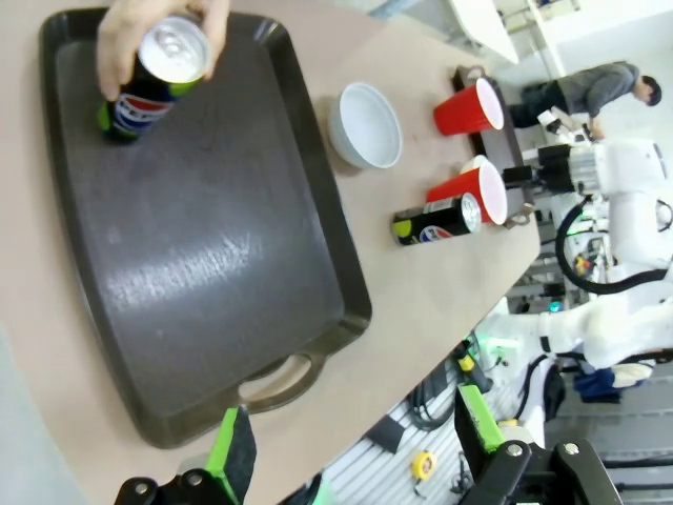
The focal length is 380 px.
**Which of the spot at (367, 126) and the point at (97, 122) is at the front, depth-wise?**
the point at (97, 122)

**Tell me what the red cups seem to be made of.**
The red cups seem to be made of plastic.

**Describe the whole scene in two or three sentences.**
A hand holds a dark soda can over a large dark tray on a beige tabletop, with a pale bowl, red cups and another can nearby. A white robot arm stands beyond the table, and a person in dark clothes is in the background. Black and green gripper fingers show at the bottom edge of the view.

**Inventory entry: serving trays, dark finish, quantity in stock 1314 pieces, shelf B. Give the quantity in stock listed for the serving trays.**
1314 pieces

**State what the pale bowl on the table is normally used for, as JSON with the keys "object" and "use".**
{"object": "bowl", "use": "holding or serving food"}

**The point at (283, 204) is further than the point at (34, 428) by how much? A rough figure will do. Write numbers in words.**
twenty centimetres

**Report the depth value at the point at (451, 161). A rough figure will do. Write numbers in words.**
sixty-nine centimetres

